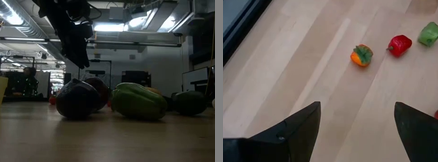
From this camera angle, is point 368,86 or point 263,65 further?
point 263,65

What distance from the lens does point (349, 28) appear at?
0.27 m

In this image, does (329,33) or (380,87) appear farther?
(329,33)

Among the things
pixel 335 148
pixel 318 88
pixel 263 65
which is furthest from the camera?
pixel 263 65

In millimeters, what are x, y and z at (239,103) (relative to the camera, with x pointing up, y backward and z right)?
(-37, -264, -149)

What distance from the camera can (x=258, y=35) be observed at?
29.3cm

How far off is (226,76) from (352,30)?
23.3 centimetres

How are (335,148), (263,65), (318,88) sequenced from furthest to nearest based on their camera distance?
(263,65) > (318,88) > (335,148)

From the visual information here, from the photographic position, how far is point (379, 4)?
0.910ft

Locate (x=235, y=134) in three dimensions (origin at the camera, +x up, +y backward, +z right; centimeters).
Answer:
(-8.3, -25.3, -14.9)

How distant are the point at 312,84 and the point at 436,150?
212 millimetres

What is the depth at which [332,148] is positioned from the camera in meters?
0.23

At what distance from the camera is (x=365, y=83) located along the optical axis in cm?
24.3

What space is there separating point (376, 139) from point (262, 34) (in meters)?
0.27

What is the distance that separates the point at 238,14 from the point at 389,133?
0.33 metres

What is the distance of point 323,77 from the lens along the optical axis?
25.5 cm

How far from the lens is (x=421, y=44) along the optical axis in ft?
0.81

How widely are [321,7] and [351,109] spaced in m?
0.20

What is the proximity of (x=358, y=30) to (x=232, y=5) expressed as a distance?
23.9cm

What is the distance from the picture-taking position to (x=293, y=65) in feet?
0.88

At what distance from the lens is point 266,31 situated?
293 mm

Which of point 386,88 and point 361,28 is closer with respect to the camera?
point 386,88

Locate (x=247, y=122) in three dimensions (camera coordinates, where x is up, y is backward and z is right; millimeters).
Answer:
(-65, -255, -131)
